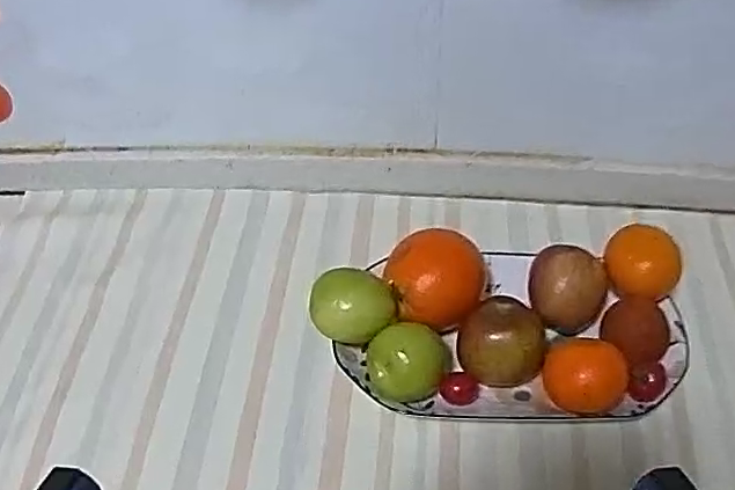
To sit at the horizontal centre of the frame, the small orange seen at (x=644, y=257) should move left.
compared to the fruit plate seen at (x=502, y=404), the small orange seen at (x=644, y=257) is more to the right in this shot.
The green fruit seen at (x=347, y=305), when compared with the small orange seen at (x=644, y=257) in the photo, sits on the left.
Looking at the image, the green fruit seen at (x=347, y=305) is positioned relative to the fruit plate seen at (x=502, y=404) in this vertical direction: up.
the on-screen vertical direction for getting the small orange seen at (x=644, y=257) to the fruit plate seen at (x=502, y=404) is down
